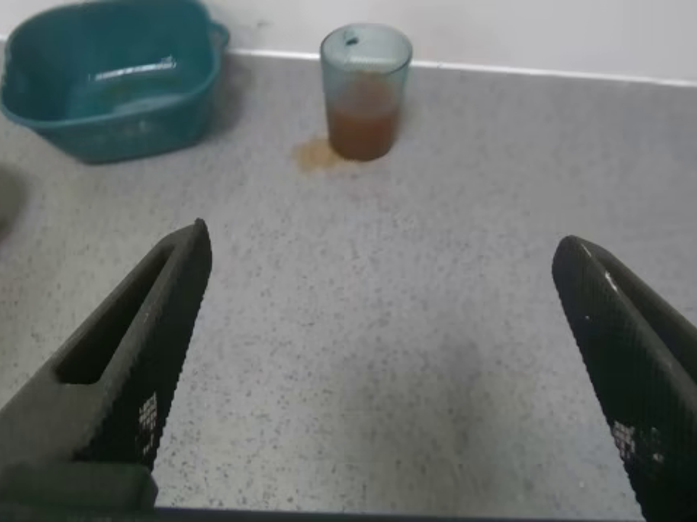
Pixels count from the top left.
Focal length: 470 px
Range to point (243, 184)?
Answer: about 47.9 centimeters
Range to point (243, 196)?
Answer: about 47.0 centimeters
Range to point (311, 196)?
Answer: about 47.1 centimeters
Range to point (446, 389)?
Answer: about 36.0 centimeters
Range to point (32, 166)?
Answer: about 49.2 centimeters
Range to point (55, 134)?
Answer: about 42.0 centimeters
